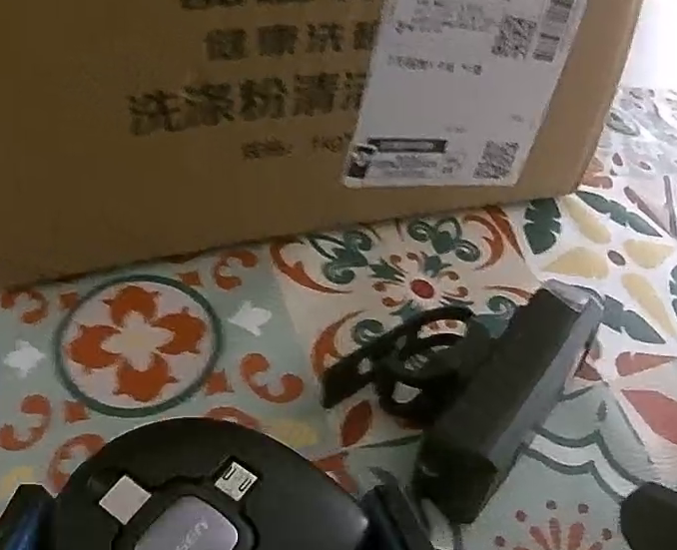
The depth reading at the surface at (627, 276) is 22.8 cm.
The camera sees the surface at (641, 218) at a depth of 26.1 cm.
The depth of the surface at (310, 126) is 18.2 cm.
